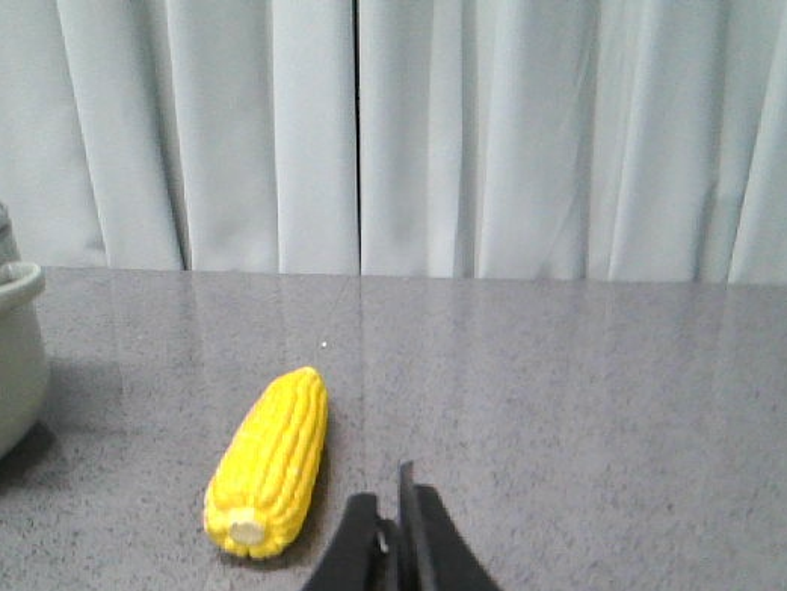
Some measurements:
<question>What's the lateral misalignment of the corn relative to the jaws, in millimetres? Just the number. Positive means right.</question>
<answer>-63</answer>
<question>What's the remaining forward stroke to the corn, in millimetres? Just the number.</question>
<answer>213</answer>
